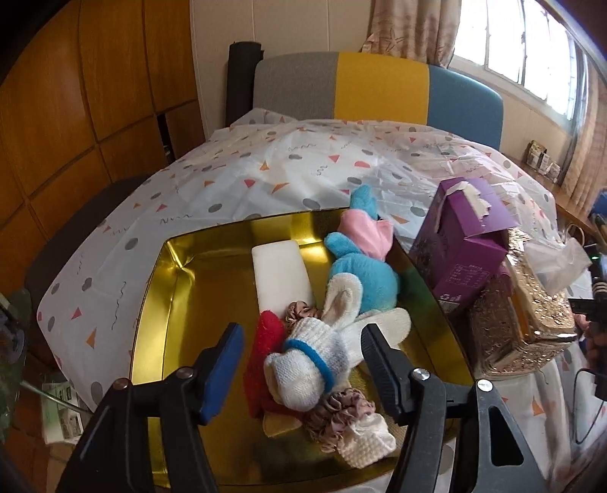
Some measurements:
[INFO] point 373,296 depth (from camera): 7.7 in
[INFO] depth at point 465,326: 8.6 in
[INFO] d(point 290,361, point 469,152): 31.2 in
